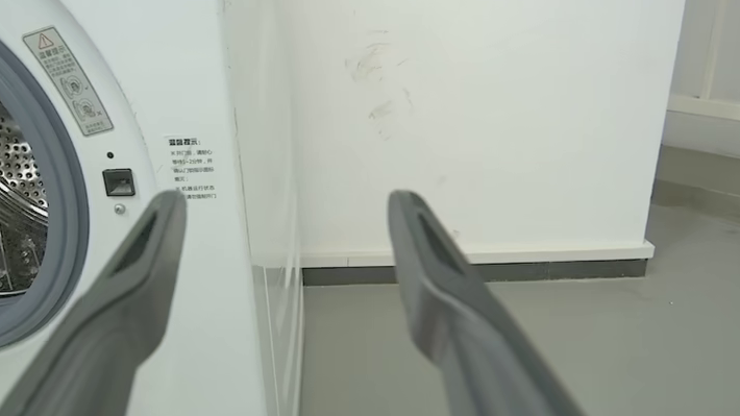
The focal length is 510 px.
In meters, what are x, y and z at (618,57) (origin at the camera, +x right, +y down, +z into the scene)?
(0.427, -0.263, 0.957)

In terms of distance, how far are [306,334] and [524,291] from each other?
1.471ft

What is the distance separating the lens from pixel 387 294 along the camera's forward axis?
3.592 feet

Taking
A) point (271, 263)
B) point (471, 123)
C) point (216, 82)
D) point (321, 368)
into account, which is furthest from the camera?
point (471, 123)

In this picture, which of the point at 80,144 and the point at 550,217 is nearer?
the point at 80,144

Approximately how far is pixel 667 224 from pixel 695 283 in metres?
0.25

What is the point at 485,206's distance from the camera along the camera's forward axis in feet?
3.48

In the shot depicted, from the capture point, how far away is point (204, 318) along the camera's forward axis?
0.40 meters

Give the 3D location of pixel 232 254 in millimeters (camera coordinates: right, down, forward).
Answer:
(-102, 35, 380)

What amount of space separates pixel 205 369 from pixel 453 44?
72.0cm

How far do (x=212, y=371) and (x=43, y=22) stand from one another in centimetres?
30.2

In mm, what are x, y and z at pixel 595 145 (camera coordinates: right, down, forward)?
(410, -118, 1022)

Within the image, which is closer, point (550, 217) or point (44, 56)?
point (44, 56)

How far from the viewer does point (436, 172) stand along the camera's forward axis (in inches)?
40.50

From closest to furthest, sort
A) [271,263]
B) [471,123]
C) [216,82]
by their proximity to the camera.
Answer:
1. [216,82]
2. [271,263]
3. [471,123]

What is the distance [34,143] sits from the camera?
1.137 ft

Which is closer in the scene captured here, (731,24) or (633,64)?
(633,64)

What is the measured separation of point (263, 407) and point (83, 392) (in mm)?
415

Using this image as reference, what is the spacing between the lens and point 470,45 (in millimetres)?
935

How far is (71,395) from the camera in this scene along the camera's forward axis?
0.06 meters

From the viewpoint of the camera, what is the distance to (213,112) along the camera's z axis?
0.33 m

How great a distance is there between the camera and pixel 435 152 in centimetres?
101.3

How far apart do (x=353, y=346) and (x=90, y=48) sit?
2.410ft
